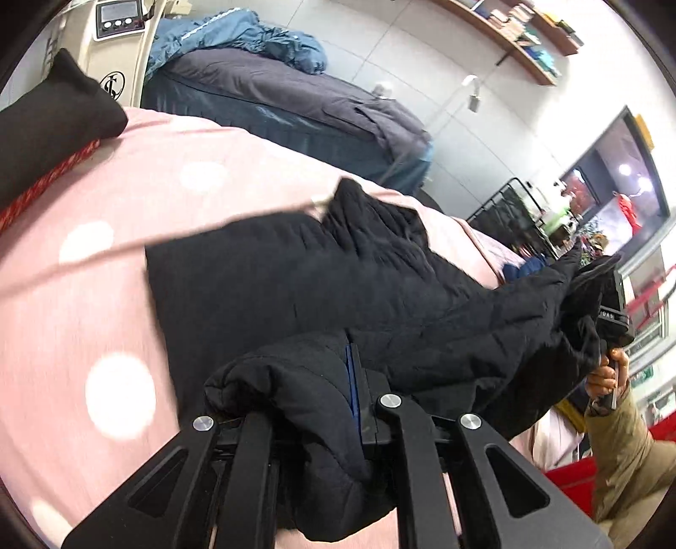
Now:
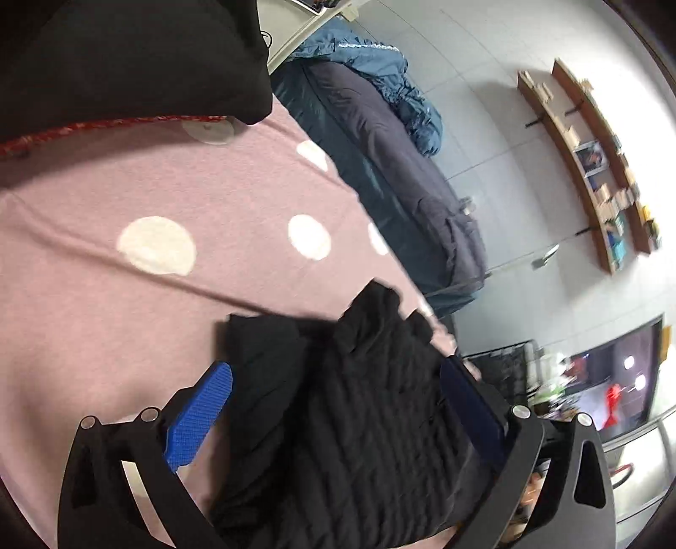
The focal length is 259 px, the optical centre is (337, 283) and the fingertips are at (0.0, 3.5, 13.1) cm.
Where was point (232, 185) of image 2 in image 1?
[124, 177]
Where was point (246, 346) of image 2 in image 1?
[160, 260]
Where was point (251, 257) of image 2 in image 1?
[154, 211]
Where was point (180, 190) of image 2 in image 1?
[88, 203]
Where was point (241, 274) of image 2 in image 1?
[150, 224]
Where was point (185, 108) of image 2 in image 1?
[65, 157]
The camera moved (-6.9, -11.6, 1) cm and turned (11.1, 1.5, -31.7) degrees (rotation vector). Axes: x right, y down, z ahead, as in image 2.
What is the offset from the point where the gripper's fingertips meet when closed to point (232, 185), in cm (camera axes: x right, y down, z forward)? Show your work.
In image 1: (124, 177)
Lens distortion: too large to triangulate
Depth ~ 25.3 cm
Right of the camera ~ -11.6 cm
Down from the camera ~ -10.9 cm
Offset = (right, down, depth) - fingertips = (-11.6, -10.9, 25.3) - (0.0, 3.5, 13.1) = (-11.6, -14.4, 12.2) cm
Would closing now pinch that exact spot? no
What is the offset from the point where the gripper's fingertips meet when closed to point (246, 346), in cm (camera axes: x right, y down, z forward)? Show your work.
In image 1: (160, 260)
Lens distortion: too large to triangulate
Depth ~ 18.5 cm
Right of the camera ~ -7.0 cm
Down from the camera ~ 4.8 cm
Offset = (right, down, depth) - fingertips = (-7.0, 4.8, 18.5) - (0.0, 3.5, 13.1) = (-7.0, 1.3, 5.4) cm
Would closing now pinch that exact spot? no
